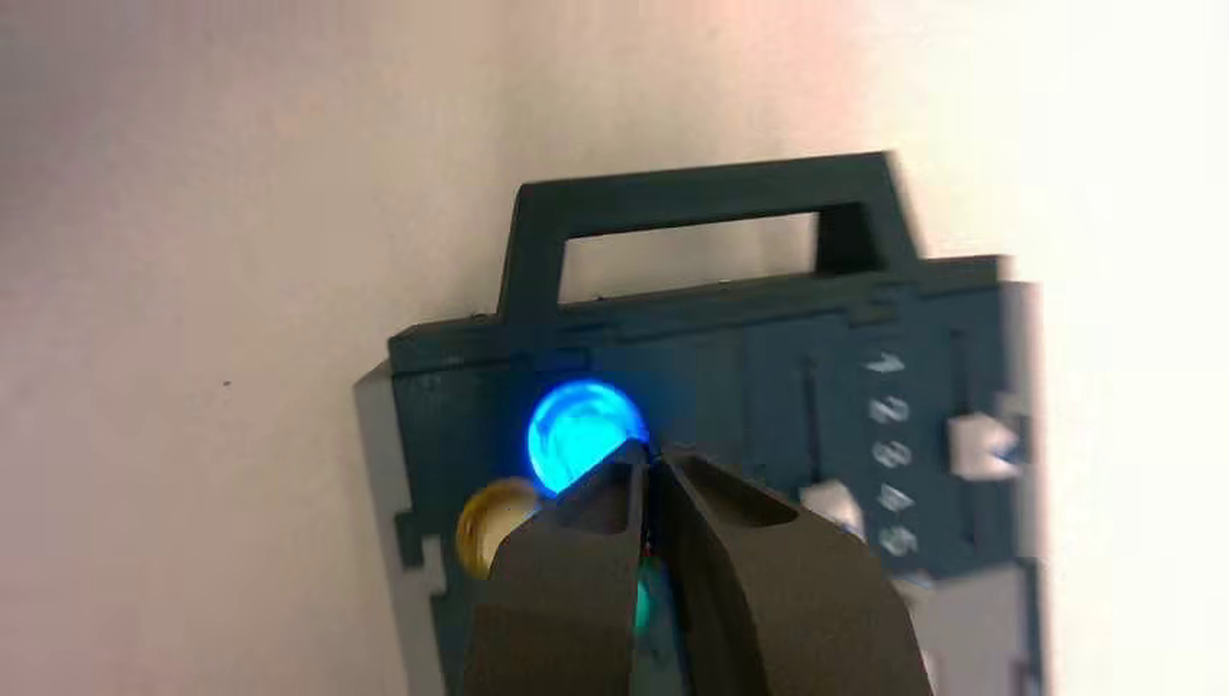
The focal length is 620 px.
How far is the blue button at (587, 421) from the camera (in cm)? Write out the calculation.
True size ≈ 3.3 cm
Opposite edges: (528, 458), (628, 397)
Size in pixels = √((628 - 528)² + (458 - 397)²) = 117 px
Distance from the camera = focal length · true size / size in pixels = 620 · 3.3 / 117 = 17.5 cm
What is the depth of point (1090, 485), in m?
0.330
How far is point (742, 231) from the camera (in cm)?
27.4
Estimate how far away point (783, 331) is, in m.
0.187
